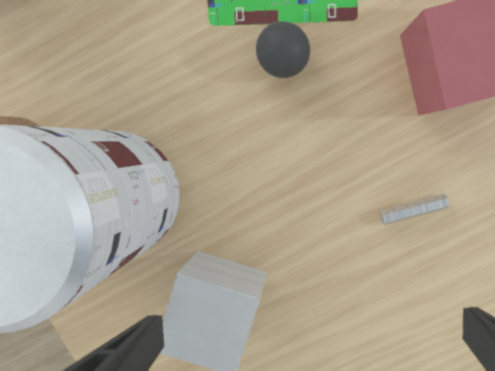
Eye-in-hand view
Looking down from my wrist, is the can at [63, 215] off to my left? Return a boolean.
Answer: True
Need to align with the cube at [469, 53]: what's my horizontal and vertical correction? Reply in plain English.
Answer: 7.5cm right and 10.7cm up in the tool frame.
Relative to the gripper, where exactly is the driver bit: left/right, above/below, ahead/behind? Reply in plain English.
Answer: It needs 6.1cm right, 2.5cm up and 9.8cm forward.
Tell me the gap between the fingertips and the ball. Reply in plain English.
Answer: I estimate 13.7cm.
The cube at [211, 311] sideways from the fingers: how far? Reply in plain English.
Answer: From here, 5.1cm left.
